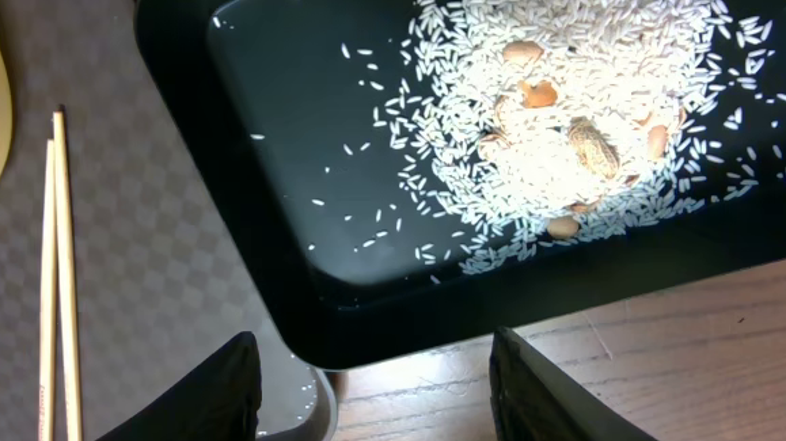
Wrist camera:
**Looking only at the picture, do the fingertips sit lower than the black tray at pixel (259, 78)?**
Yes.

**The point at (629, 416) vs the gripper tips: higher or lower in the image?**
Lower.

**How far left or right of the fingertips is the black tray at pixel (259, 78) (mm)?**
52mm to the left.

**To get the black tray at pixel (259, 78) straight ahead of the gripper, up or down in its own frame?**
Up.

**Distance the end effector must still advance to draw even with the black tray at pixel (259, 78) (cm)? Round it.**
Approximately 15cm.

